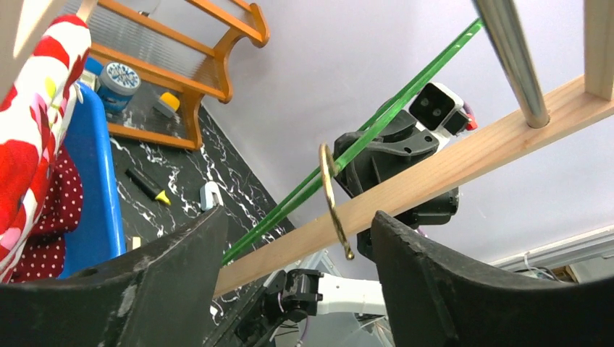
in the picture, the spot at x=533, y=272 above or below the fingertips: below
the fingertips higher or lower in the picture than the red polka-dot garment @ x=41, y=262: higher
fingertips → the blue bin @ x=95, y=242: 37.1 centimeters
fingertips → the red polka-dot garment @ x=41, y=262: 42.0 centimeters
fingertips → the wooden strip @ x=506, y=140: 13.9 centimeters
